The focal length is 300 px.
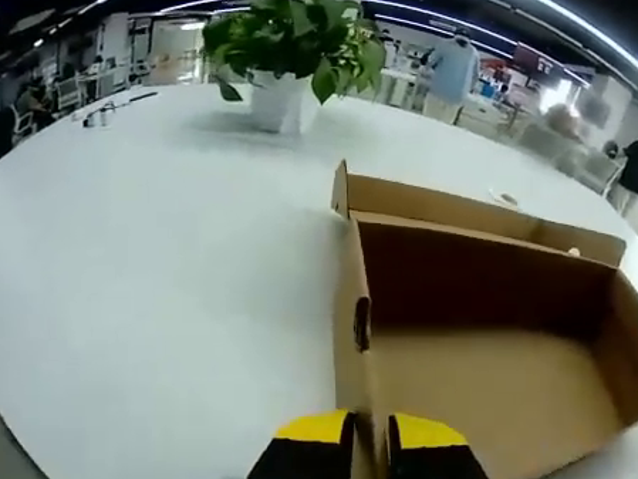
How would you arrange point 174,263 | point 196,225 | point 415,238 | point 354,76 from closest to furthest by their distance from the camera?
point 415,238 → point 174,263 → point 196,225 → point 354,76

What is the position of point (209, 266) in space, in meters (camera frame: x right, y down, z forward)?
(-0.102, 0.023, 0.265)

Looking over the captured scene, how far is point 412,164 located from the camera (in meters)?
0.535

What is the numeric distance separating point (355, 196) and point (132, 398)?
0.274 m

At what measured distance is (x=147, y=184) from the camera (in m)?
0.380

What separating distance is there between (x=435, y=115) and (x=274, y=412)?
113.53 inches

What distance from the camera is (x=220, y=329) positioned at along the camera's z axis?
0.702 ft

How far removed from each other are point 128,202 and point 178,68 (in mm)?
5729

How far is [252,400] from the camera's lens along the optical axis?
0.564 ft

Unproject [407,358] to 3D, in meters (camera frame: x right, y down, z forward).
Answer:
(0.060, 0.083, 0.190)

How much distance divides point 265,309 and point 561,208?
695 mm

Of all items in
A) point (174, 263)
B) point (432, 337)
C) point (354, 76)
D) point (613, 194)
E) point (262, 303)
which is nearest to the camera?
point (432, 337)

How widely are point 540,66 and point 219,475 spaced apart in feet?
11.370

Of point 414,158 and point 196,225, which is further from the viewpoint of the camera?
point 414,158

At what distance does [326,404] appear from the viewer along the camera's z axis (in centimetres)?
17.4

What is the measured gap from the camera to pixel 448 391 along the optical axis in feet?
0.556

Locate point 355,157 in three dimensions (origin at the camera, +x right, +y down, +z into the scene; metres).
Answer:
(0.062, -0.147, 0.518)

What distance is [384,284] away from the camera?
198 mm

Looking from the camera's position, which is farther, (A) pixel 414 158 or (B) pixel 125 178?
(A) pixel 414 158

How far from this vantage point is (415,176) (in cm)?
48.4

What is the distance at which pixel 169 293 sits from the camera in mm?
235

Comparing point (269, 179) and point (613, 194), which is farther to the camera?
point (613, 194)

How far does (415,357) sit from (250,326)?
4.92 inches
